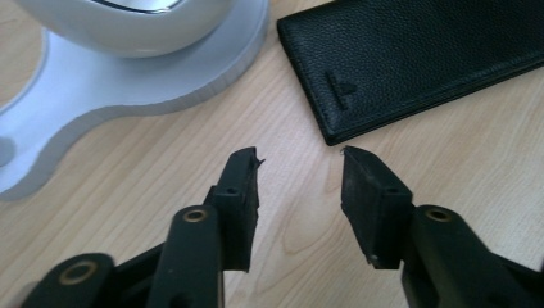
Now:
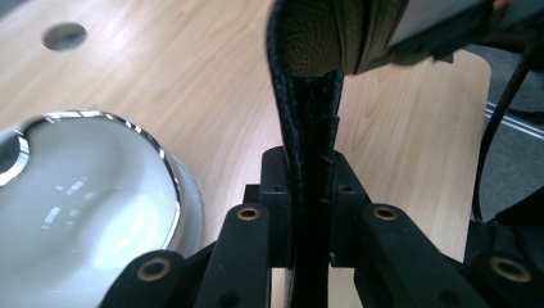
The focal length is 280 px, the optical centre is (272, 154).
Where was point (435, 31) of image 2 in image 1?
moved
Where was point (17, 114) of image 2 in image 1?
out of view
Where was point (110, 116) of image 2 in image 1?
out of view
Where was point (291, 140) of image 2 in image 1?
moved
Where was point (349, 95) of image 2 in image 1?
out of view
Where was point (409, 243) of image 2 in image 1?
on the gripper
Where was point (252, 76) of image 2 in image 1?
out of view
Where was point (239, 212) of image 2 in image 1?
on the gripper
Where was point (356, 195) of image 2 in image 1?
on the gripper
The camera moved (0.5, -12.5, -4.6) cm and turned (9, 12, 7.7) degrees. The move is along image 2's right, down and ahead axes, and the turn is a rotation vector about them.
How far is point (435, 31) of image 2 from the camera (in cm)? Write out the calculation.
Same point in image 1: it moved, so can't triangulate
Estimated depth ≈ 11.8 cm
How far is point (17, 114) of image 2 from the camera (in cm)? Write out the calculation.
Same point in image 1: out of view, so can't triangulate
Estimated depth ≈ 29.4 cm
